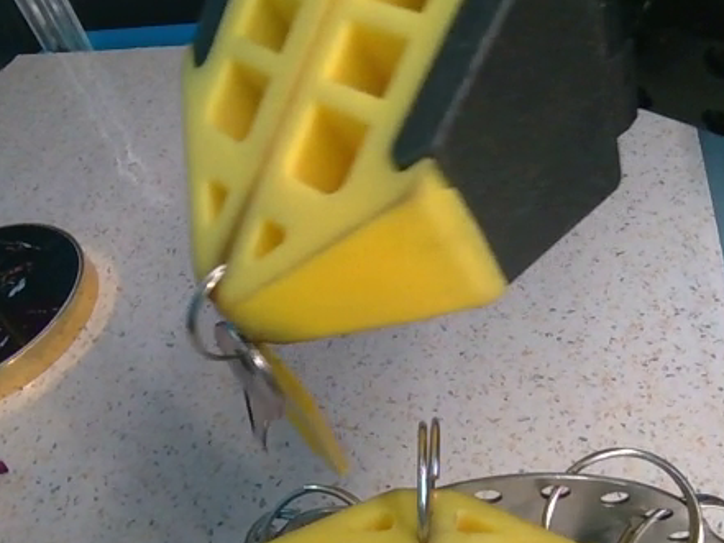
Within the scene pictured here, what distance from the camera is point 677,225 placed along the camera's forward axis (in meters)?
0.376

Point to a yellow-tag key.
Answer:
(286,402)

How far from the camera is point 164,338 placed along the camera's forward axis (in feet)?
1.306

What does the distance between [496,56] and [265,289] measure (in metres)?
0.041

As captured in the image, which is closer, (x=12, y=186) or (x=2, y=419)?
(x=2, y=419)

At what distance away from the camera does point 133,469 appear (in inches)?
13.20

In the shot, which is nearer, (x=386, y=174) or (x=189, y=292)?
(x=386, y=174)

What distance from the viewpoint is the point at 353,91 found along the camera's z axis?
0.260ft

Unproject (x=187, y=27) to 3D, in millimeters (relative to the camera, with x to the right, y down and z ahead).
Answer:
(-199, -281, 763)

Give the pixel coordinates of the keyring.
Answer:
(424, 471)

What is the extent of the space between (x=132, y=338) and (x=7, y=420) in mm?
80

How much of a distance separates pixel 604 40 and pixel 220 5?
0.181 feet

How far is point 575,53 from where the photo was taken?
0.080 m

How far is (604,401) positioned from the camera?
30.4 centimetres

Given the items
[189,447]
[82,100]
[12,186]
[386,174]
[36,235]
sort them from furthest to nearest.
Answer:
[82,100] > [12,186] > [36,235] > [189,447] > [386,174]

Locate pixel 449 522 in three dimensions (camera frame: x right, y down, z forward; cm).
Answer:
(1.1, 3.1, 7.8)

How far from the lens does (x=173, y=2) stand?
2.473ft

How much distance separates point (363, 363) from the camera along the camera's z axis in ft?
1.159

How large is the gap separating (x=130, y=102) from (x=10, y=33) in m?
0.238
